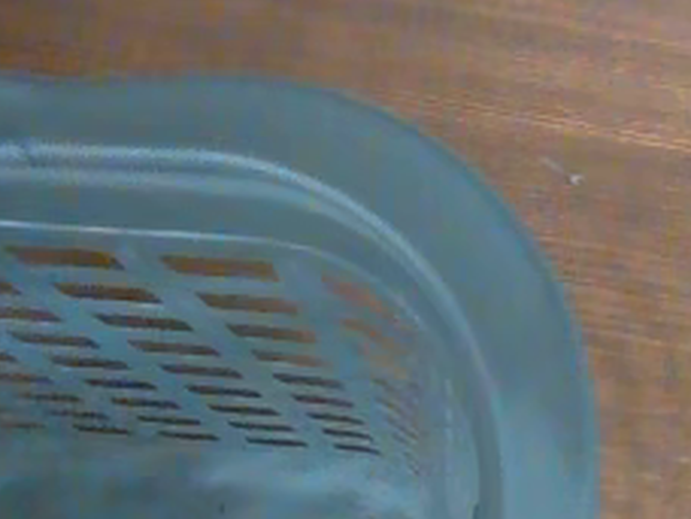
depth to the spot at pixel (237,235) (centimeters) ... 20
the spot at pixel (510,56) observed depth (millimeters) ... 501
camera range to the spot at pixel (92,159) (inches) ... 8
